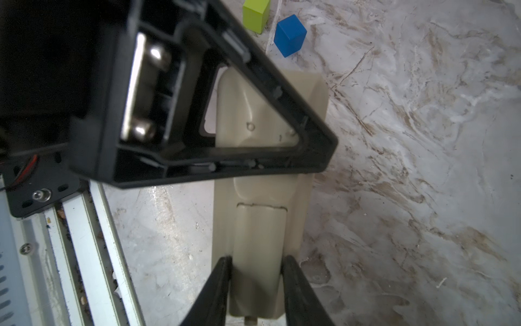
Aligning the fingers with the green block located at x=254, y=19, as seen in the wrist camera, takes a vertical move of fourteen centimetres up.
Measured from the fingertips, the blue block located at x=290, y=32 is twenty-six centimetres away.
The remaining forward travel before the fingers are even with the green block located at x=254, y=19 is twenty-five centimetres.
